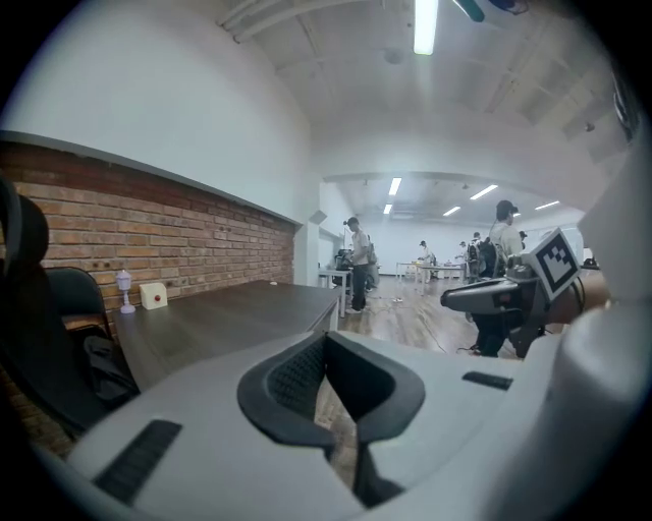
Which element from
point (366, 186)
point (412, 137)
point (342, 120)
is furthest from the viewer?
point (366, 186)

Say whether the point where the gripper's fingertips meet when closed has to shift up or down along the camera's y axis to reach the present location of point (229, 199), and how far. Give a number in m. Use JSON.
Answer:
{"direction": "up", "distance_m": 0.510}

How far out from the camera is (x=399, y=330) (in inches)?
73.43

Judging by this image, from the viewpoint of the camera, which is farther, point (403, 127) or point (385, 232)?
point (385, 232)

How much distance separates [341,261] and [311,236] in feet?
2.92

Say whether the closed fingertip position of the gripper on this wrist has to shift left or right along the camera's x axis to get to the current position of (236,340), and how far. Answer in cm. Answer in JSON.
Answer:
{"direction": "left", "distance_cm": 29.9}

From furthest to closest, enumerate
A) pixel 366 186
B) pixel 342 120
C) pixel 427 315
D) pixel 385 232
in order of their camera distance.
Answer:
pixel 385 232 > pixel 366 186 > pixel 427 315 > pixel 342 120

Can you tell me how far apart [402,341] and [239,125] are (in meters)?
2.68

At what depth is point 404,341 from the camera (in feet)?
5.17

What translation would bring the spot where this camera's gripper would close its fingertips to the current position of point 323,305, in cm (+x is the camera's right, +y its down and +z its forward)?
(-1.7, 22.2, 73.4)

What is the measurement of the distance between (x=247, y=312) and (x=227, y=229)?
748 mm

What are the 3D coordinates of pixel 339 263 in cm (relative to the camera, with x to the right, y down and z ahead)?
(26.8, 10.8, 279.9)

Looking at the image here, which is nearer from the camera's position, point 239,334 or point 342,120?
point 239,334

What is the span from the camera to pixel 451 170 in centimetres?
150.7

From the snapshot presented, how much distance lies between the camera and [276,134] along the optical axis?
53.21 inches

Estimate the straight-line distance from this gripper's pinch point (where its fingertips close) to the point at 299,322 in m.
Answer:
0.57

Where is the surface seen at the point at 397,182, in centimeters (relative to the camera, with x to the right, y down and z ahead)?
(180.1, -185.1, 339.7)

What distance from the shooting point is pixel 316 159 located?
2.10 meters

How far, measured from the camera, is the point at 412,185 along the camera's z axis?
12.581 ft

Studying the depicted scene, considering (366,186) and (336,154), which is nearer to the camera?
(336,154)

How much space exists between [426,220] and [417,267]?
5.834ft

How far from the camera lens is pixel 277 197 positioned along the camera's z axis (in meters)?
1.48

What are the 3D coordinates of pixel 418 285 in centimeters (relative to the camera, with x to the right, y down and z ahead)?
(286.6, 87.5, 428.9)

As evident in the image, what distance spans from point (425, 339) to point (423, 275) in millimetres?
3062

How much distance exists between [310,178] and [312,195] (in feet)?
0.96

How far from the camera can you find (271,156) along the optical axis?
1.32 m

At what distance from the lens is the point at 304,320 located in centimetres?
64.8
